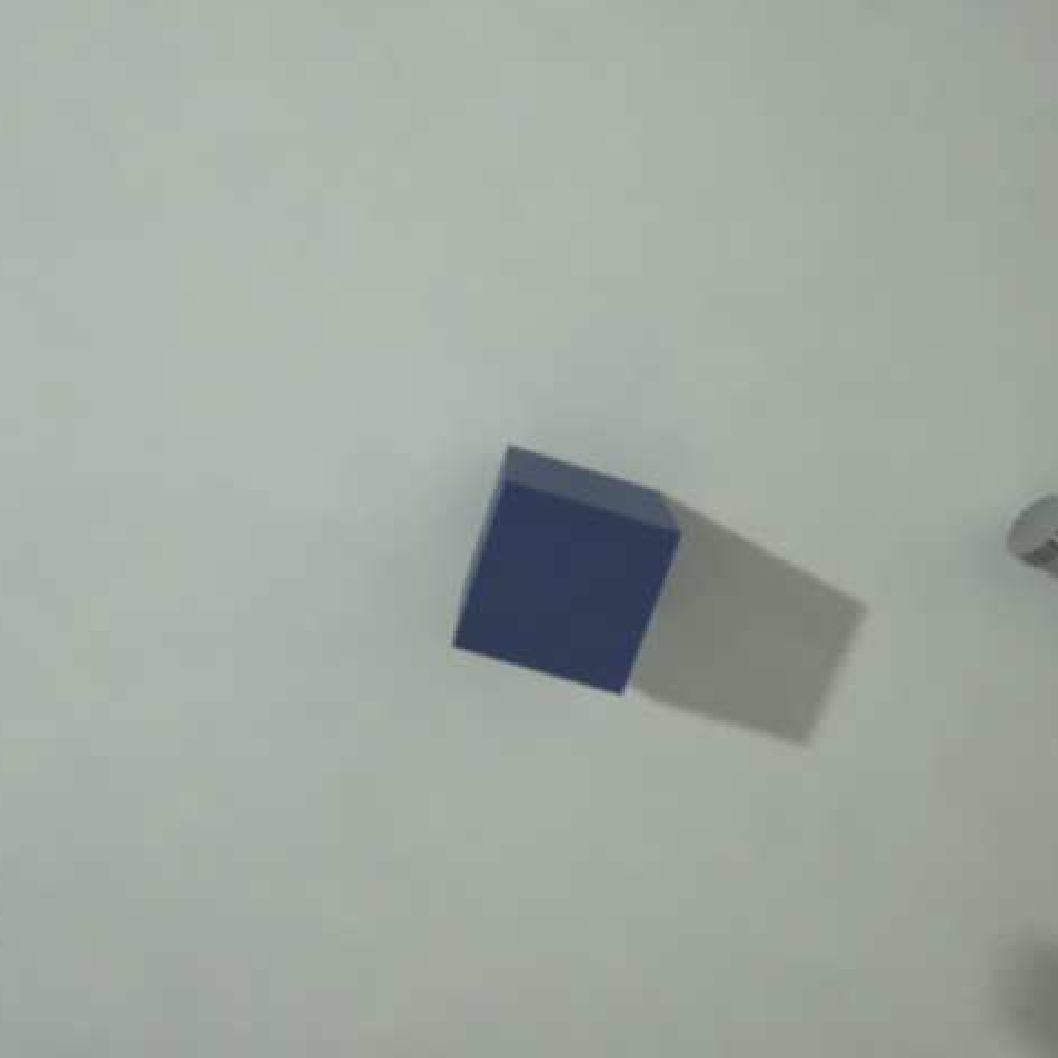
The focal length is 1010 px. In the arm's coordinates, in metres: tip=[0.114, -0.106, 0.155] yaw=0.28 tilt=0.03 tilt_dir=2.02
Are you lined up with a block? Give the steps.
Block: pixel (565, 572)
Going straight down, the gripper lands at: (529, 567)
Error right in the picture ~ 0.006 m
Error up in the picture ~ -0.002 m
Picture right, in the arm's axes = (cos(yaw), sin(yaw)) = (cos(0.28), sin(0.28)) = (0.961, 0.276)
Picture up, in the arm's axes = (-sin(yaw), cos(yaw)) = (-0.276, 0.961)
Move = error right * picture right + error up * picture up = 0.006 * (0.961, 0.276) + (-0.002) * (-0.276, 0.961) = (0.006, 0.000) m
Goal = tip + move = (0.114, -0.106) + (0.006, 0.000) = (0.120, -0.106) m
Length of the move = sqrt(0.006**2 + 0.000**2) = 0.006 m
Lined up (within 0.02 m)? 0.006 < 0.02, so yes
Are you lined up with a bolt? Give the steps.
Bolt: pixel (1056, 539)
Going straight down, the gripper lands at: (529, 567)
Error right in the picture ~ 0.099 m
Error up in the picture ~ -0.003 m
Picture right, in the arm's axes = (cos(yaw), sin(yaw)) = (cos(0.28), sin(0.28)) = (0.961, 0.276)
Picture up, in the arm's axes = (-sin(yaw), cos(yaw)) = (-0.276, 0.961)
Move = error right * picture right + error up * picture up = 0.099 * (0.961, 0.276) + (-0.003) * (-0.276, 0.961) = (0.096, 0.024) m
Goal = tip + move = (0.114, -0.106) + (0.096, 0.024) = (0.210, -0.082) m
Length of the move = sqrt(0.096**2 + 0.024**2) = 0.099 m
Lined up (within 0.02 m)? 0.099 >= 0.02, so no
